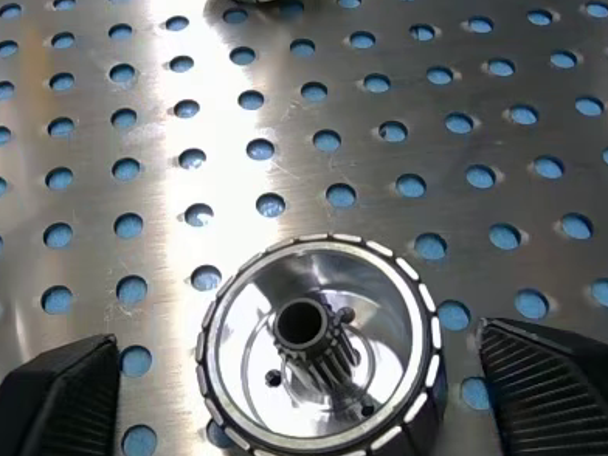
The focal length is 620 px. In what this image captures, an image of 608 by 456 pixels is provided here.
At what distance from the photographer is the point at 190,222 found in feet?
0.412

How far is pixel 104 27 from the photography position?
0.156m

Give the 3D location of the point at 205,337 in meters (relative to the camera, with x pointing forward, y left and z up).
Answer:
(0.093, 0.015, -0.017)

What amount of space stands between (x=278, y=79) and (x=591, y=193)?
72 millimetres

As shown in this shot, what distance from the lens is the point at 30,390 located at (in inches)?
3.09

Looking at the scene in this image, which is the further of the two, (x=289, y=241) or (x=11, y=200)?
(x=11, y=200)

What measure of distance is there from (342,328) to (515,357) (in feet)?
0.095

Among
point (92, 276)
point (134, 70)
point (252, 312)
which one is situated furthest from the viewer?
point (134, 70)

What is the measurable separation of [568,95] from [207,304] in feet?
0.307

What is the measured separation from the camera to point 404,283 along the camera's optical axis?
0.092m

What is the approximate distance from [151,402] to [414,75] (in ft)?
0.309

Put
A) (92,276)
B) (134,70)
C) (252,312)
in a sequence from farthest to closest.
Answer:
(134,70), (92,276), (252,312)

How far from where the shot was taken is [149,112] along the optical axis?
0.140 m

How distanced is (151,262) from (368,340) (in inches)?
1.97

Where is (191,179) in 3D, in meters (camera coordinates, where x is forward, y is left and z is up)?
(0.131, 0.024, 0.010)

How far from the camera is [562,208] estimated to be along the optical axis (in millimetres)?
128

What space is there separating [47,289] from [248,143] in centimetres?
5.3

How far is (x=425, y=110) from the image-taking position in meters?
0.141

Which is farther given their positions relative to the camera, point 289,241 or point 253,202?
point 253,202

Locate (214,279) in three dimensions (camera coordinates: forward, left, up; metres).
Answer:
(0.119, 0.018, -0.010)

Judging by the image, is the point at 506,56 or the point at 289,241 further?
the point at 506,56

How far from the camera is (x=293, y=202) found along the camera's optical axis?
128 mm

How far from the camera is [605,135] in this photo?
0.454 ft
